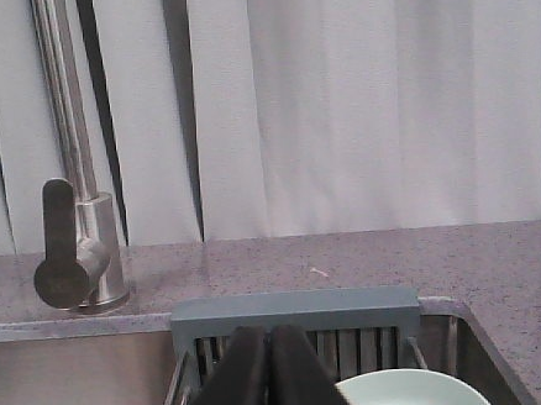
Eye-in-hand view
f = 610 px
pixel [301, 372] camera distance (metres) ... 0.096
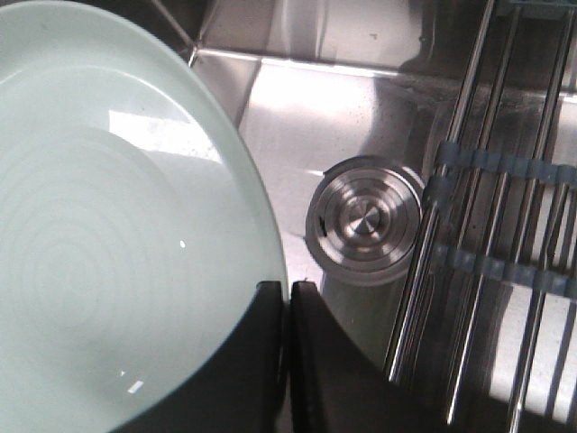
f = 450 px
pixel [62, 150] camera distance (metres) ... 0.177
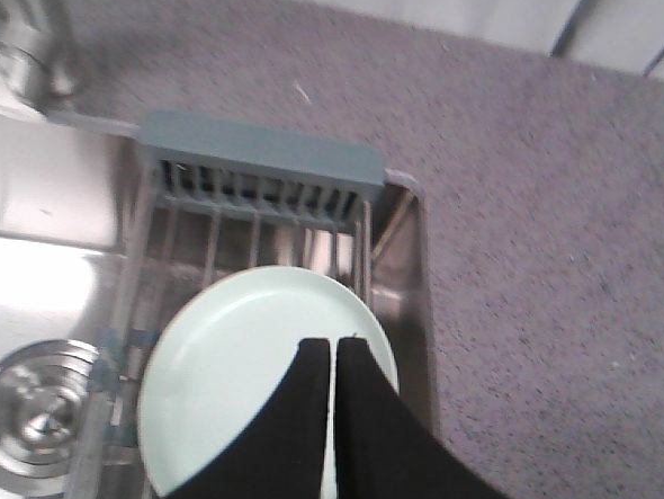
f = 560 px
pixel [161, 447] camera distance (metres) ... 0.389
